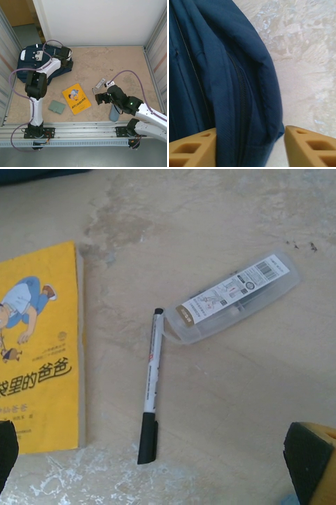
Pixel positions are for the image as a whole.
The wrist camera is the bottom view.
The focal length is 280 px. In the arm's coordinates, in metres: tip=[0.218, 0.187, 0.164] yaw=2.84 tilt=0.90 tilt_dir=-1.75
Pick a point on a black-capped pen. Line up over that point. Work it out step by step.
Black-capped pen: at (150, 386)
Where the gripper would land: (177, 448)
Error right in the picture: about -0.021 m
Error up in the picture: about 0.052 m
Picture right, in the arm's axes = (cos(yaw), sin(yaw)) = (cos(2.84), sin(2.84)) = (-0.955, 0.297)
Picture up, in the arm's axes = (-sin(yaw), cos(yaw)) = (-0.297, -0.955)
Move = error right * picture right + error up * picture up = -0.021 * (-0.955, 0.297) + 0.052 * (-0.297, -0.955) = (0.005, -0.056) m
New position = tip + move = (0.218, 0.187) + (0.005, -0.056) = (0.223, 0.131) m
Length of the move = sqrt(0.005^2 + (-0.056)^2) = 0.056 m
Lined up before moving (within 0.02 m)? 0.056 >= 0.02, so no
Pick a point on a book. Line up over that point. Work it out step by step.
Book: at (19, 352)
Where the gripper would land: (177, 448)
Error right in the picture: about -0.152 m
Error up in the picture: about 0.088 m
Picture right, in the arm's axes = (cos(yaw), sin(yaw)) = (cos(2.84), sin(2.84)) = (-0.955, 0.297)
Picture up, in the arm's axes = (-sin(yaw), cos(yaw)) = (-0.297, -0.955)
Move = error right * picture right + error up * picture up = -0.152 * (-0.955, 0.297) + 0.088 * (-0.297, -0.955) = (0.119, -0.129) m
New position = tip + move = (0.218, 0.187) + (0.119, -0.129) = (0.337, 0.058) m
Length of the move = sqrt(0.119^2 + (-0.129)^2) = 0.176 m
Lined up before moving (within 0.02 m)? 0.176 >= 0.02, so no
